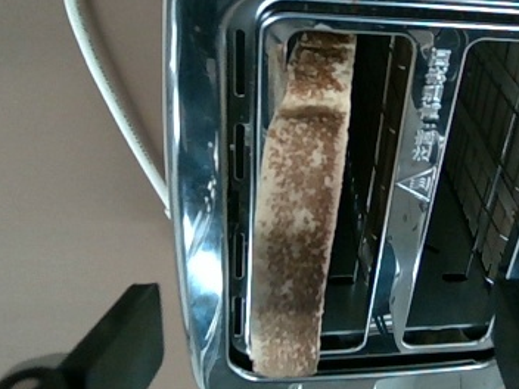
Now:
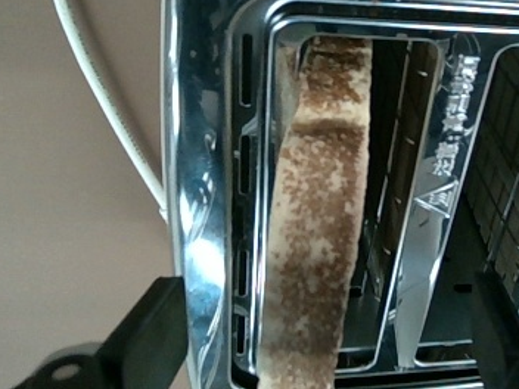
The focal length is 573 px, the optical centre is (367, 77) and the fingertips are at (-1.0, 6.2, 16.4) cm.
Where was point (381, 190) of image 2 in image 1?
[369, 181]
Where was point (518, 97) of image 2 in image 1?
[500, 95]
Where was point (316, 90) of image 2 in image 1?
[301, 80]
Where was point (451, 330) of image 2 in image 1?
[439, 316]
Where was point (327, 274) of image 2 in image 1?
[308, 241]
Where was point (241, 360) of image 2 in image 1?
[238, 341]
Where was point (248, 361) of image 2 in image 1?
[245, 342]
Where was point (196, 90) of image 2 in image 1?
[194, 82]
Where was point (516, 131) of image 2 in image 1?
[499, 127]
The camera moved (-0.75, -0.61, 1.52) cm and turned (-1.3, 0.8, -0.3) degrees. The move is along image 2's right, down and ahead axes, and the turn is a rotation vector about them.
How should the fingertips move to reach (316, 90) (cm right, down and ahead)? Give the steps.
Match in image 1: (301, 80)
Lens distortion: small
Without the rotation = (301, 80) rotated by (1.3, -0.8, 0.3) degrees = (293, 67)
Disparity in x = 293 - 316 = -23 px
Pixels from centre = 293 - 367 = -74 px
Depth = (focal length * move right - pixels from centre * move ahead) / disparity = (573 * (-0.75) - (-74) * 1.52) / (-23) = (-429.75 - (-112.48)) / (-23) = -317.27 / (-23) = 13.8 cm
Right of the camera = (x - centre x) * depth / focal length = (316 - 367) * 13.8 / 573 = -1.2 cm
Down from the camera = (y - centre y) * depth / focal length = (90 - 77) * 13.8 / 573 = 0.3 cm
Offset = (right, down, depth) - fingertips = (-1.2, 0.3, 13.8) - (-1.0, 6.2, 16.4) = (-0.2, -5.9, -2.6) cm
Between the fingers? no
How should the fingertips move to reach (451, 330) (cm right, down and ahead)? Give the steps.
Match in image 1: (439, 316)
Lens distortion: small
Without the rotation = (439, 316) rotated by (1.3, -0.8, 0.3) degrees = (429, 301)
Disparity in y = 301 - 330 = -29 px
Pixels from centre = 301 - 77 = 224 px
Depth = (focal length * move down - pixels from centre * move ahead) / disparity = (573 * (-0.61) - 224 * 1.52) / (-29) = (-349.53 - 340.48) / (-29) = -690.01 / (-29) = 23.8 cm
Right of the camera = (x - centre x) * depth / focal length = (451 - 367) * 23.8 / 573 = 3.5 cm
Down from the camera = (y - centre y) * depth / focal length = (330 - 77) * 23.8 / 573 = 10.5 cm
Offset = (right, down, depth) - fingertips = (3.5, 10.5, 23.8) - (-1.0, 6.2, 16.4) = (4.5, 4.3, 7.4) cm
Between the fingers? no
